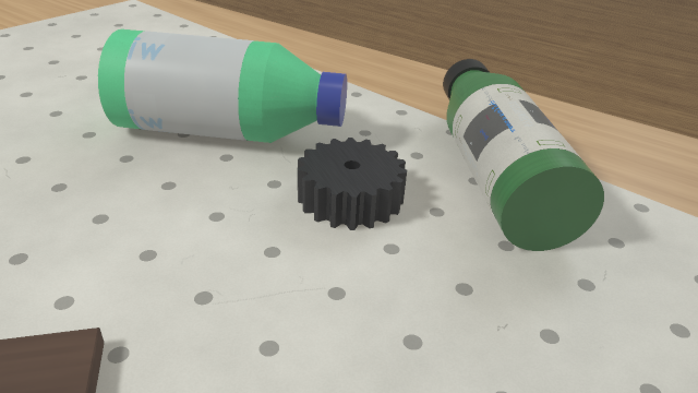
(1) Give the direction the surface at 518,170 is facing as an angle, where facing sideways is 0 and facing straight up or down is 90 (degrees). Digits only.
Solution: 45
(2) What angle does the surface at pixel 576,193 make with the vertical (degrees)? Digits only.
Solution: 0
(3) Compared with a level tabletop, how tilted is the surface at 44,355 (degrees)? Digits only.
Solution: 0
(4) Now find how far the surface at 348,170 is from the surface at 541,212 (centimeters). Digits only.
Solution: 9
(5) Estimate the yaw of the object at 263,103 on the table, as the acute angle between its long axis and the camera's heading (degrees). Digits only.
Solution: 84
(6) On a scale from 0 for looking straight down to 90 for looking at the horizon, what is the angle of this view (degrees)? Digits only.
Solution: 55
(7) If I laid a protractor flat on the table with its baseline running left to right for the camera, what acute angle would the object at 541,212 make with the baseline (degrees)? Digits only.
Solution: 84
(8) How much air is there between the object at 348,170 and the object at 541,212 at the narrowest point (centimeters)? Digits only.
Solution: 3
